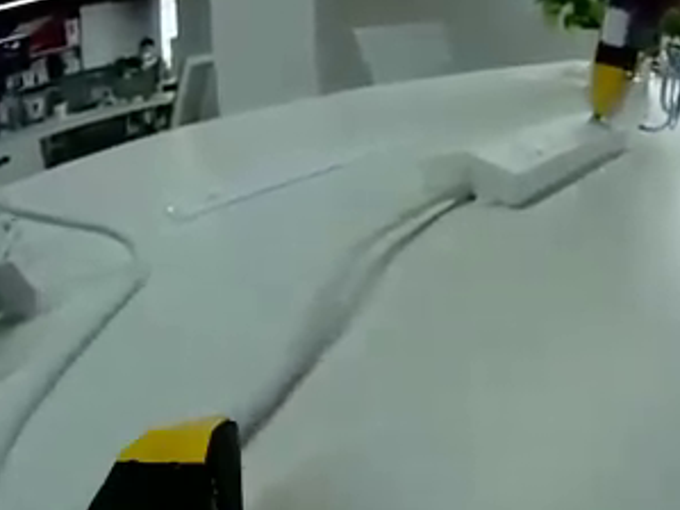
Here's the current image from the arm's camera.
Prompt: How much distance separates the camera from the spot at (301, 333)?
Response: 205 mm

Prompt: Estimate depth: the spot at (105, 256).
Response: 302 mm

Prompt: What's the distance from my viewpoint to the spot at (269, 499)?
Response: 129 mm

